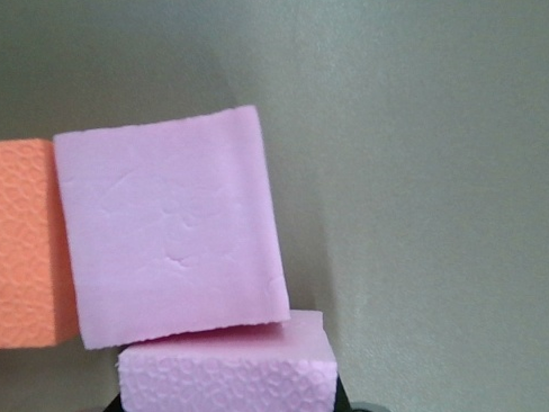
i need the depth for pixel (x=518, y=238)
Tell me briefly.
I'd estimate 18.4 cm.

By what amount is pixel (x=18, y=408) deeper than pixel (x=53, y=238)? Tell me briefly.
5.5 cm farther.

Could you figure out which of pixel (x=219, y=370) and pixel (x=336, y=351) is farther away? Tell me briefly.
My answer is pixel (x=336, y=351).

